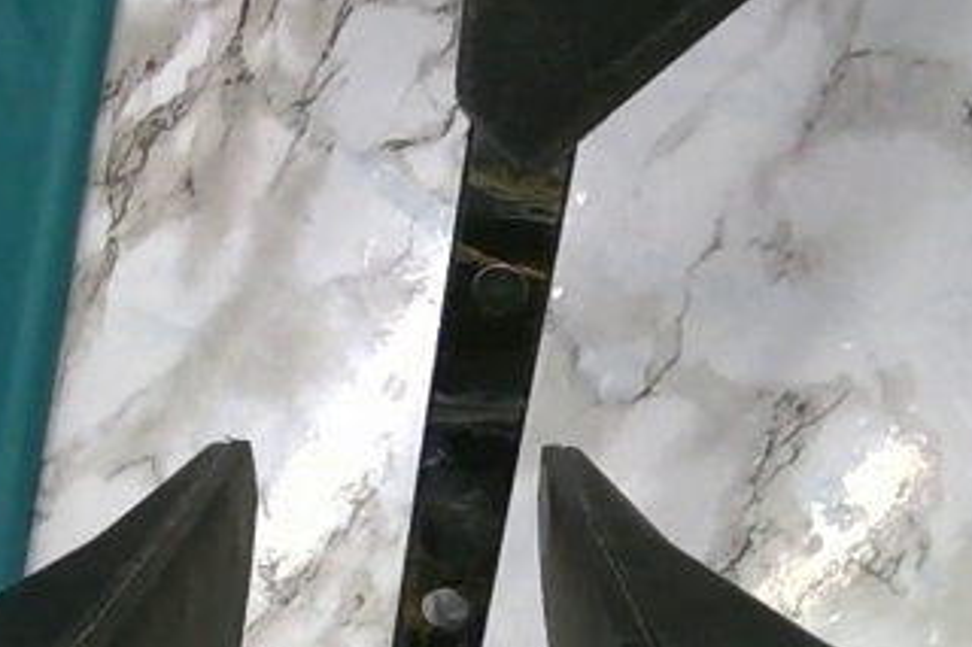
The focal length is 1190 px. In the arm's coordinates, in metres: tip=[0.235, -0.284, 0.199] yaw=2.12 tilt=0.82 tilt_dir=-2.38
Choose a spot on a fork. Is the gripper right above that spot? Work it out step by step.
Fork: at (444, 581)
Spot straight below the gripper: (574, 339)
Gap right in the picture ≈ 0.004 m
Gap up in the picture ≈ -0.016 m
Picture right, in the arm's axes = (cos(yaw), sin(yaw)) = (cos(2.12), sin(2.12)) = (-0.522, 0.853)
Picture up, in the arm's axes = (-sin(yaw), cos(yaw)) = (-0.853, -0.522)
Move = gap right × picture right + gap up × picture up = 0.004 × (-0.522, 0.853) + (-0.016) × (-0.853, -0.522) = (0.012, 0.012) m
Goal = tip + move = (0.235, -0.284) + (0.012, 0.012) = (0.247, -0.272) m
Distance to move = √(0.012² + 0.012²) = 0.017 m
Lined up (within 0.02 m)? 0.017 < 0.02, so yes
